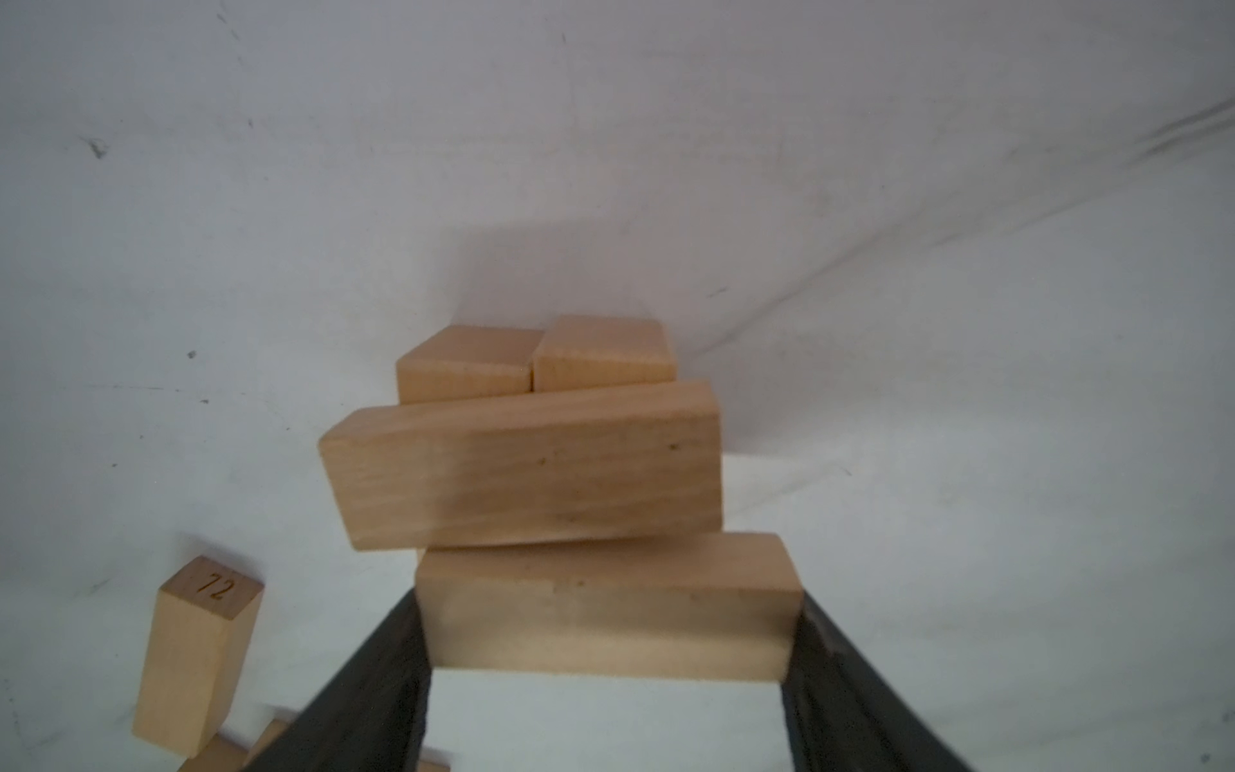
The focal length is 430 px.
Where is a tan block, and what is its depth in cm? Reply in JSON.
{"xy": [608, 602], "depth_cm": 8.4}
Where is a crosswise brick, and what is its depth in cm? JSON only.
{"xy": [534, 468], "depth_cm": 7.9}
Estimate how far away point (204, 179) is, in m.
0.111
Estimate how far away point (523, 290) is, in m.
0.115
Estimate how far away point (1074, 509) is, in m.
0.123
